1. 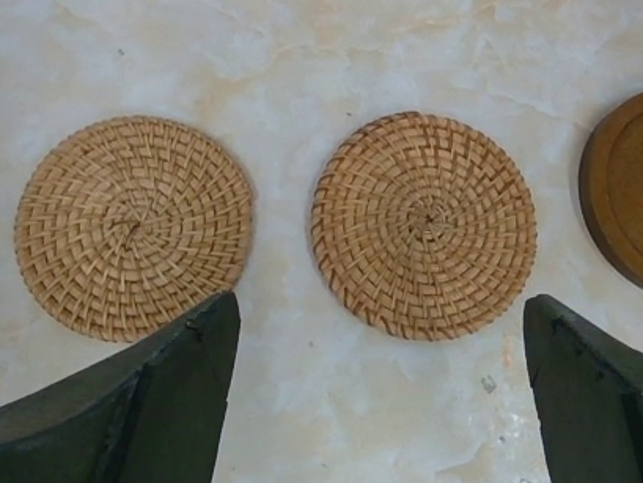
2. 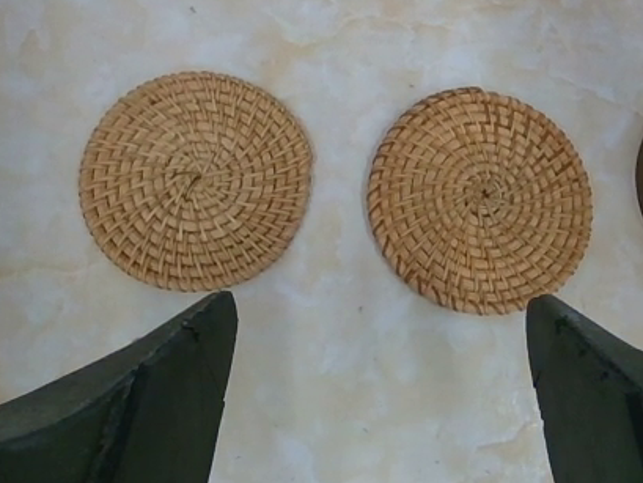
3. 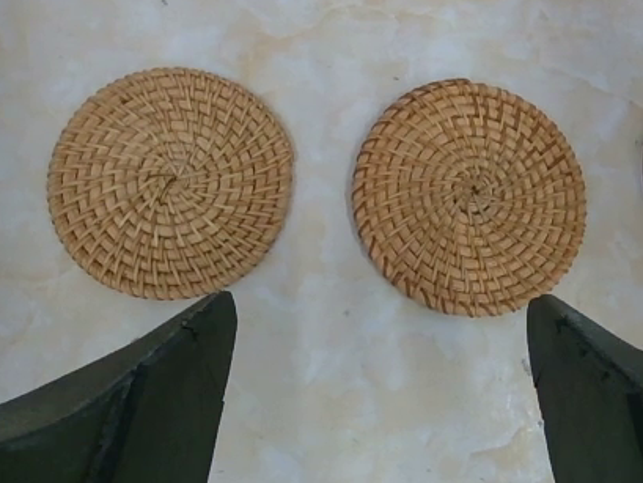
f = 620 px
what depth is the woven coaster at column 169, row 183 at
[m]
Roughly 0.259 m
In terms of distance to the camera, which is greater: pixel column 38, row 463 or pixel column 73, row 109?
Pixel column 73, row 109
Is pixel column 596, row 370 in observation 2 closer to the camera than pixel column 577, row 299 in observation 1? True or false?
True
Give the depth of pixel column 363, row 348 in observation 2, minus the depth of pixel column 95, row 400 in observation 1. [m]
0.180 m
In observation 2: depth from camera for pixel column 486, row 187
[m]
Roughly 0.280 m
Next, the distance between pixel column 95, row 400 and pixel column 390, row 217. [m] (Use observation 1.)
Roughly 0.206 m
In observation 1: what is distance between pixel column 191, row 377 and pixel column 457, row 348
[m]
Roughly 0.184 m
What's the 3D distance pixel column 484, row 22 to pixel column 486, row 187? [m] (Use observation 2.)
Roughly 0.089 m
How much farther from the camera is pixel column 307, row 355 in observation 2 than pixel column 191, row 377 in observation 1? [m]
0.149 m
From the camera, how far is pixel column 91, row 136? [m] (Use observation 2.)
Roughly 0.274 m
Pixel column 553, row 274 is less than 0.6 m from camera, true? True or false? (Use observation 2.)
True
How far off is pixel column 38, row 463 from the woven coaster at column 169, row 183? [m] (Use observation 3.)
Roughly 0.199 m
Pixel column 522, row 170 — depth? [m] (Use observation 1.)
Roughly 0.296 m
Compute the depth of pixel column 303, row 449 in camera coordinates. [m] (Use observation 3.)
Roughly 0.249 m
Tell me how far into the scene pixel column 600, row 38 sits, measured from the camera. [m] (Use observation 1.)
Roughly 0.314 m
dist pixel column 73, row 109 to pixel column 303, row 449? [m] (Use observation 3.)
Roughly 0.171 m
